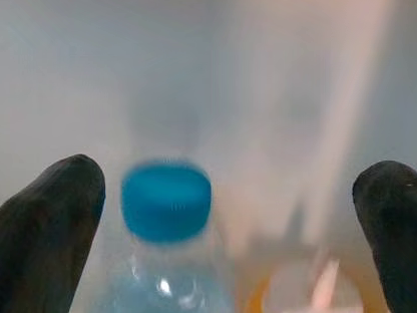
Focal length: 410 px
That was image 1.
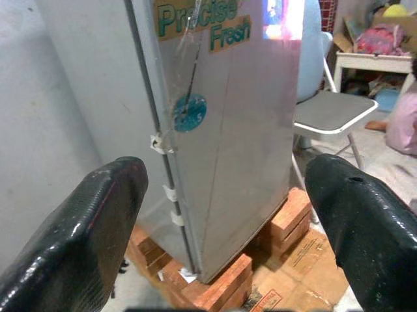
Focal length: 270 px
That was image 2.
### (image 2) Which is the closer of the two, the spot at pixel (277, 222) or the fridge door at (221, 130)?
Should be the fridge door at (221, 130).

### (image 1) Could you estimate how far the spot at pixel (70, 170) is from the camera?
90 mm or so.

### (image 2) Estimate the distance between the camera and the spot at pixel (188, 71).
425 mm or so.

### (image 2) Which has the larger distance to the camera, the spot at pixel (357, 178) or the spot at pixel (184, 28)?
It would be the spot at pixel (184, 28).

